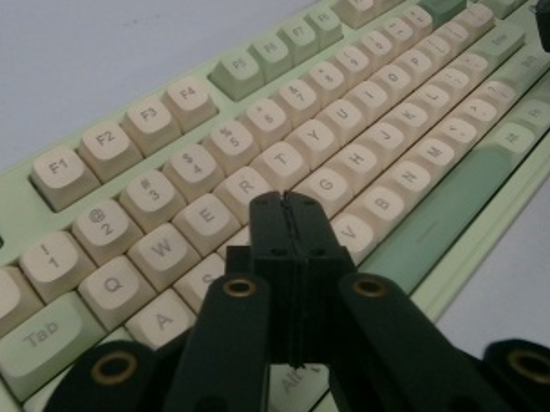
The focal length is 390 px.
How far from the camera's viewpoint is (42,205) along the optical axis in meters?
0.131

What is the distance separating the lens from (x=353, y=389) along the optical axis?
0.226 ft

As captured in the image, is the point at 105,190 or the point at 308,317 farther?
the point at 105,190

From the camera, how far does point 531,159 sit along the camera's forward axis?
18.0cm

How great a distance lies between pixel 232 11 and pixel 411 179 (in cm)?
17.3

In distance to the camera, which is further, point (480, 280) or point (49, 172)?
point (480, 280)

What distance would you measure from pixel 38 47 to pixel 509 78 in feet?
0.828

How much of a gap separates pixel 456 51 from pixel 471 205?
0.320 ft

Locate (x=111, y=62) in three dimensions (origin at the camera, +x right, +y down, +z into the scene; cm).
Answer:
(-9.3, -8.2, 21.5)

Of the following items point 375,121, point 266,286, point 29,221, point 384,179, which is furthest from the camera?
point 375,121

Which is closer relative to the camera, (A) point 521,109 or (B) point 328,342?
(B) point 328,342

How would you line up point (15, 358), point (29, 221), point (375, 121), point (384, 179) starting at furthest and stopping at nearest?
point (375, 121) → point (384, 179) → point (29, 221) → point (15, 358)

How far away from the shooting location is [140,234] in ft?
0.426

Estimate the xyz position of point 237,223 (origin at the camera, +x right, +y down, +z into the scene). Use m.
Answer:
(-0.013, 0.006, 0.139)

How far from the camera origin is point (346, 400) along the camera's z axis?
0.071 metres

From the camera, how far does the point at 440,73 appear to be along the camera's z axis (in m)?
0.196

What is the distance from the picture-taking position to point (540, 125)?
0.609 feet

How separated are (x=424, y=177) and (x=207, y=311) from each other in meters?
0.119

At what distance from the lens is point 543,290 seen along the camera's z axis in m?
0.172

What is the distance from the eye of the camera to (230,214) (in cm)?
13.7

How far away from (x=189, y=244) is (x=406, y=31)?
157mm

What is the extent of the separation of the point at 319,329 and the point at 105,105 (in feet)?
0.560

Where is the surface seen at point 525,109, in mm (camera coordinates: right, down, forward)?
(115, -45, 190)
